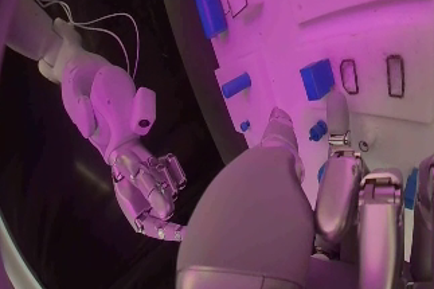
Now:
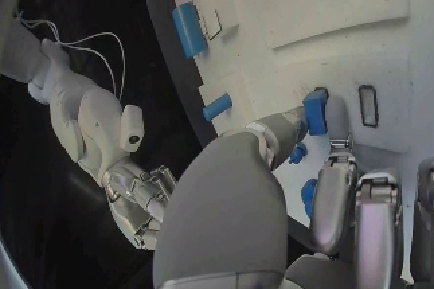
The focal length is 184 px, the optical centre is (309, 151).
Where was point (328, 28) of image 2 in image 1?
[359, 1]
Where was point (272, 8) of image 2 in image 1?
out of view
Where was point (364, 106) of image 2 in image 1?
[391, 77]
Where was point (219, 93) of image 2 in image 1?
[238, 72]
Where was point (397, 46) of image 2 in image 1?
[423, 19]
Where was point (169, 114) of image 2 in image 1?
[180, 104]
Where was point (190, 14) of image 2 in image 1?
out of view
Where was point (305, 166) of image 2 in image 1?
[325, 145]
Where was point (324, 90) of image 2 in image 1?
[351, 62]
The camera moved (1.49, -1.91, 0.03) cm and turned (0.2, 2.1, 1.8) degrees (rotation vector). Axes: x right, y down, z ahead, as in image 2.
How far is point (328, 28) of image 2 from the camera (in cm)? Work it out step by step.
In image 1: (359, 1)
Lens distortion: too large to triangulate
Depth by eye ~ 10.5 cm
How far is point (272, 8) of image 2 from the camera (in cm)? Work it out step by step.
In image 1: out of view, so can't triangulate
Depth by eye ~ 12.2 cm
